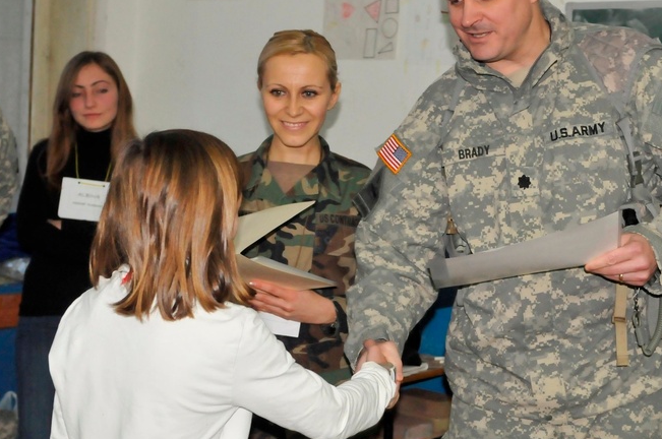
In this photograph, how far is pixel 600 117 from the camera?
2235mm

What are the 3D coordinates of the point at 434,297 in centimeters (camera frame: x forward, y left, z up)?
(241, -25, -18)

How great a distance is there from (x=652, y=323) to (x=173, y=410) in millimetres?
1080

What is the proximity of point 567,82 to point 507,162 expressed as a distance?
8.7 inches

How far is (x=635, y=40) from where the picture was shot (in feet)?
7.45

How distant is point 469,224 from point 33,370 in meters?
1.71

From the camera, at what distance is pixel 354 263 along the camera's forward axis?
2.83 m

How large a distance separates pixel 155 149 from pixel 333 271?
1.09m

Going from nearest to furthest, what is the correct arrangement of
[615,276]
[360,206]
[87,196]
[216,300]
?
1. [216,300]
2. [615,276]
3. [360,206]
4. [87,196]

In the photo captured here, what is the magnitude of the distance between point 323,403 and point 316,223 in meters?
1.07

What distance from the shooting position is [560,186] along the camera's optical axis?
224 centimetres

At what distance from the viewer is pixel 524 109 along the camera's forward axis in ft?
7.61

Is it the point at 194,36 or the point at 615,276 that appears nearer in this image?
the point at 615,276

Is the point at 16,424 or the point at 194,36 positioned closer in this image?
the point at 16,424

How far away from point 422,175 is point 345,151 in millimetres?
1506

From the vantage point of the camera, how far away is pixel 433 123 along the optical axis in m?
2.43

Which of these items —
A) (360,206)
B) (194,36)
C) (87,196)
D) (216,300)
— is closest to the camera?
(216,300)

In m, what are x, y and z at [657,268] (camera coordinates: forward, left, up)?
(2.09, -0.67, -0.10)

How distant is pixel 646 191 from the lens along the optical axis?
224 cm

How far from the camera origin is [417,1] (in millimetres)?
3676

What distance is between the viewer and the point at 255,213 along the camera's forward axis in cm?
250

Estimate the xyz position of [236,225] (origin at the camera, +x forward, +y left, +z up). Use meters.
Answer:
(1.84, 0.17, -0.01)

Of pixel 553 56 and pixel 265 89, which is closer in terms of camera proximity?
pixel 553 56
